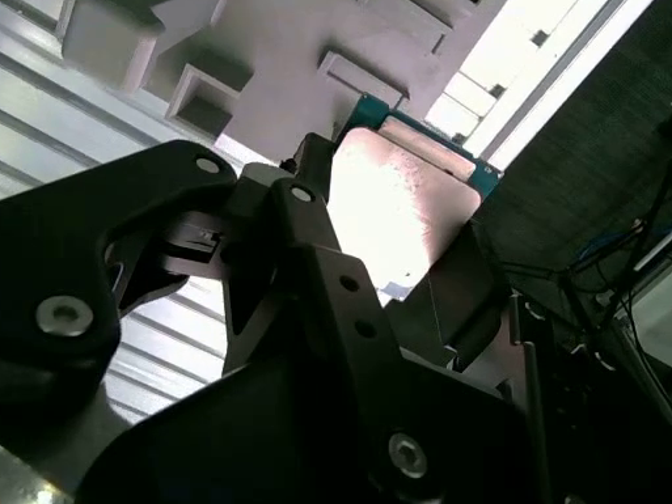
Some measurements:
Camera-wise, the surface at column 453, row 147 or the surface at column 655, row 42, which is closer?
The surface at column 453, row 147
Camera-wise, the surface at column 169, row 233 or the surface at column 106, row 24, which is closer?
The surface at column 169, row 233
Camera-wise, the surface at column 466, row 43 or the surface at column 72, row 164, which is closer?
The surface at column 466, row 43
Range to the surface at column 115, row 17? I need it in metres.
Roughly 0.18 meters
